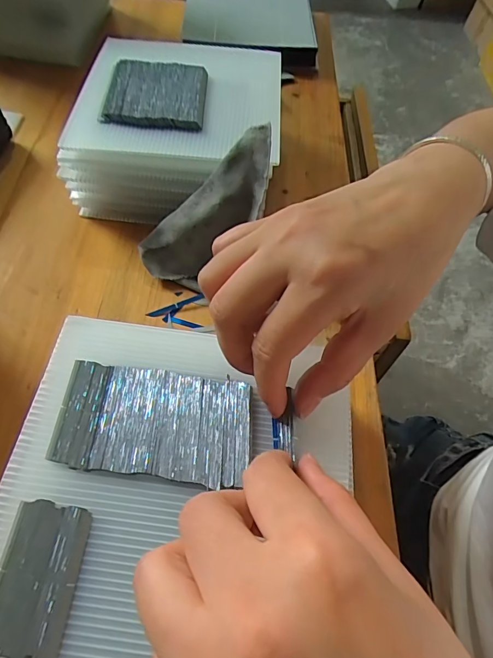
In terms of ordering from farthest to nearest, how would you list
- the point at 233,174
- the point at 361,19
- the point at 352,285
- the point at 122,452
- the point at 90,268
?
the point at 361,19, the point at 90,268, the point at 233,174, the point at 122,452, the point at 352,285

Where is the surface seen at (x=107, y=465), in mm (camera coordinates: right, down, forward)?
(-65, 64, 191)

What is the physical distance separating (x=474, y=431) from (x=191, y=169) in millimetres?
1095

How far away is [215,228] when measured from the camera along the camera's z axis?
30.2 cm

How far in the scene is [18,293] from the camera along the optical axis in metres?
0.309

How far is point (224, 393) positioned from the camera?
0.212 metres

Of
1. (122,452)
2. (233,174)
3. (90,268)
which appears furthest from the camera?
(90,268)

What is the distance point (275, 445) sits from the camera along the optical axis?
204mm

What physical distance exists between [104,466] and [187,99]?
0.912 feet

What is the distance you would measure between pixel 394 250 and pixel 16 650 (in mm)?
214

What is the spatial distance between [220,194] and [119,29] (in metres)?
0.429

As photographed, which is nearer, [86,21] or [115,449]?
[115,449]

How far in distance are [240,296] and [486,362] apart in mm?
1228

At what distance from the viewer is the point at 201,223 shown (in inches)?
11.71

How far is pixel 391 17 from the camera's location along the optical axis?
1.677 m

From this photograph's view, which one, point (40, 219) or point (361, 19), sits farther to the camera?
point (361, 19)

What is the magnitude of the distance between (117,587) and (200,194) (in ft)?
0.807

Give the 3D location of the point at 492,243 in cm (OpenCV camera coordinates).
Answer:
(20.3, -7.0, 33.8)

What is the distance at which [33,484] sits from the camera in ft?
0.617

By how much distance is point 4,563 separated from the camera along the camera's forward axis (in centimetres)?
17.1

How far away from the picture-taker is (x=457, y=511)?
325 millimetres

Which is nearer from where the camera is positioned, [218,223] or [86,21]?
[218,223]

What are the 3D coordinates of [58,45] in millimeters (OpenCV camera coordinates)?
(-205, -308, 446)
